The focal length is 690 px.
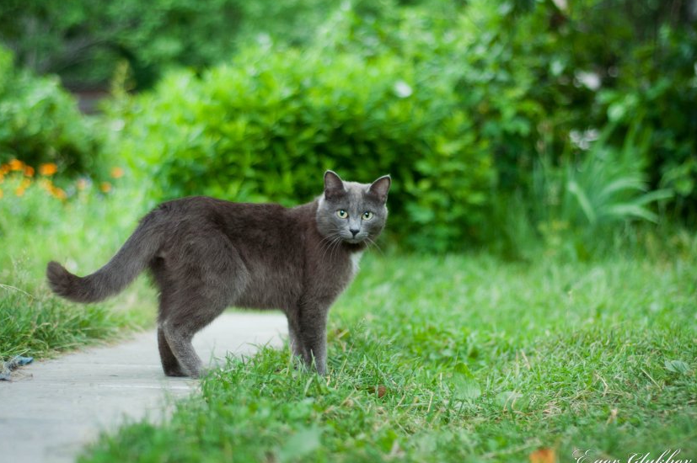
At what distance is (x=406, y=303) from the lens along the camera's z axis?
483cm

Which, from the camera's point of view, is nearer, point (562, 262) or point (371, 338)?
point (371, 338)

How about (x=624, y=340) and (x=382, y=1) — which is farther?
(x=382, y=1)

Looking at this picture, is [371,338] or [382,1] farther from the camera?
[382,1]

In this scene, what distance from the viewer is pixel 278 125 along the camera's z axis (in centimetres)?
579

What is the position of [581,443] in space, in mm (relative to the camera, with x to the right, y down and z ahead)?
(798, 725, 2342)

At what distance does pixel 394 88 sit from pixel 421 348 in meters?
3.31

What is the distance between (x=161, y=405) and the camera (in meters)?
2.41

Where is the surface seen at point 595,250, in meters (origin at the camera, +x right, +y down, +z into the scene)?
(2.29, 0.18, 6.35)

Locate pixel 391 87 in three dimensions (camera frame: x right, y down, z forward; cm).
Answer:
(41, -136, 649)

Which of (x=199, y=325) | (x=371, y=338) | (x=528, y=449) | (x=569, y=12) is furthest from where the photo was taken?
(x=569, y=12)

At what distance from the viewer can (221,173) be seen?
569 centimetres

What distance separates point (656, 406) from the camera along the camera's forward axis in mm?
2745

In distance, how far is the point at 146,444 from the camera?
6.60 ft

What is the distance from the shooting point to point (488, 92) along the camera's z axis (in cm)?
717

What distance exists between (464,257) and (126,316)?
10.9 feet

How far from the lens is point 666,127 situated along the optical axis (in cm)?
690

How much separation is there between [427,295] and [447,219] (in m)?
1.41

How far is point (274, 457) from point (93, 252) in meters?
3.70

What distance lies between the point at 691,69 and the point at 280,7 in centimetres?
1241

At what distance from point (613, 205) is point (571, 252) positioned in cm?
87

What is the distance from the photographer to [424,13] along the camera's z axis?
7557mm

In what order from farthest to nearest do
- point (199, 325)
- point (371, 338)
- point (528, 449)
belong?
point (371, 338), point (199, 325), point (528, 449)
